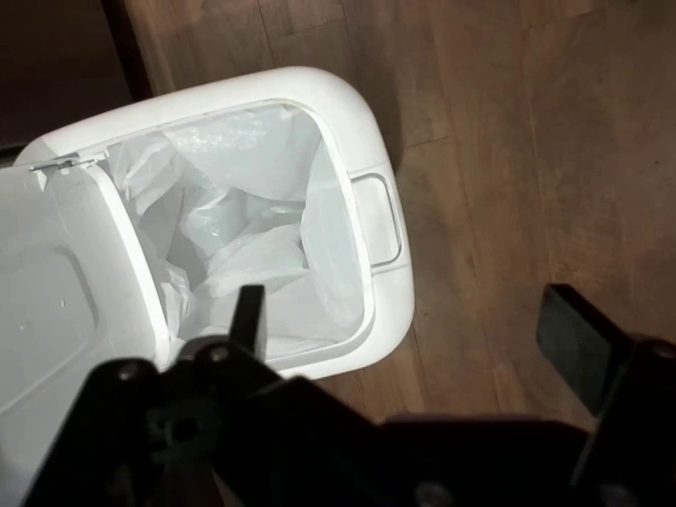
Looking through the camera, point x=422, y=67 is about 1012mm away.
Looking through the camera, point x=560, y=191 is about 1076mm away.
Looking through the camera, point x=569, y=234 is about 1103mm away.
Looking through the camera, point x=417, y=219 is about 1109mm away.
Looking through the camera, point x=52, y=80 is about 705mm away.
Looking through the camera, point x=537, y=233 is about 1106mm away.
